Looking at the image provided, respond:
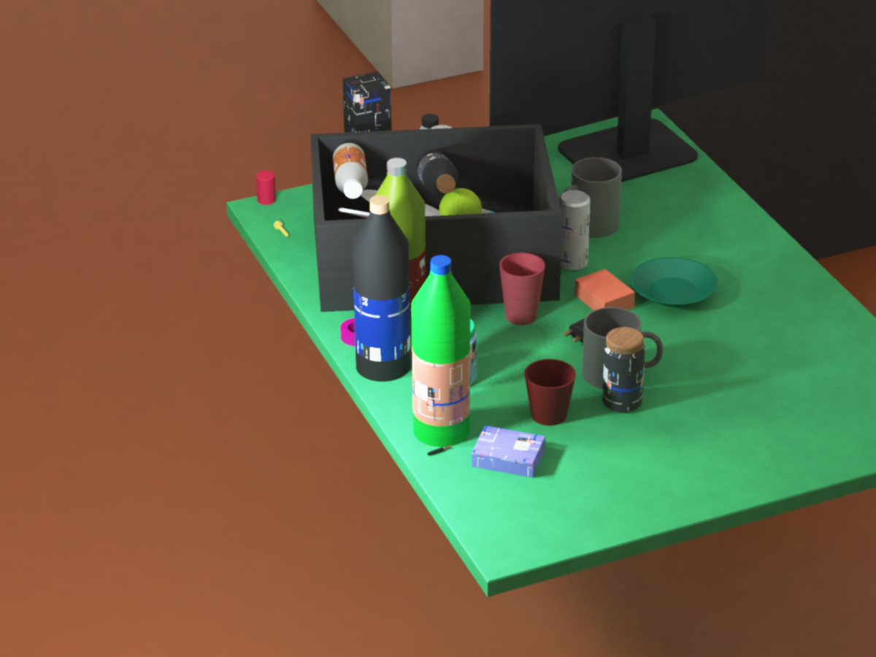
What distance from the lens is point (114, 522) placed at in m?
4.745

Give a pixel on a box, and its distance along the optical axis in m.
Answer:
[508, 451], 3.691 m

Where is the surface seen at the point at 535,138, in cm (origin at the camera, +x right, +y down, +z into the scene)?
(16.9, -32.9, 422.5)

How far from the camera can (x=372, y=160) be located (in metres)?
4.236

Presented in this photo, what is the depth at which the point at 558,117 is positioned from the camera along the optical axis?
436.3cm

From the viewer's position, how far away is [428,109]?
611.0 cm

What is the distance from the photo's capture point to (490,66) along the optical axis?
13.907ft

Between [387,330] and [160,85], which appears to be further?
[160,85]

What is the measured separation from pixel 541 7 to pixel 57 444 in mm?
1439

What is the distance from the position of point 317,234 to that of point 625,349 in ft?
1.855

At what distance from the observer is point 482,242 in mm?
4007

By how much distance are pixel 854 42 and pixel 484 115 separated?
3.797 feet

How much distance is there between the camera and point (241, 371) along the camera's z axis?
5165 mm

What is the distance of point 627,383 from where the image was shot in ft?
12.400

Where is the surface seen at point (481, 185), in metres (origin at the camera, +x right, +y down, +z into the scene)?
(0.076, -0.252, 4.281)

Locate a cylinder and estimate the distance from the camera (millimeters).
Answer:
(266,187), 4322 millimeters

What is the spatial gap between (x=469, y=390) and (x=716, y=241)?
71.0 cm

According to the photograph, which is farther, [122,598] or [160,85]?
[160,85]
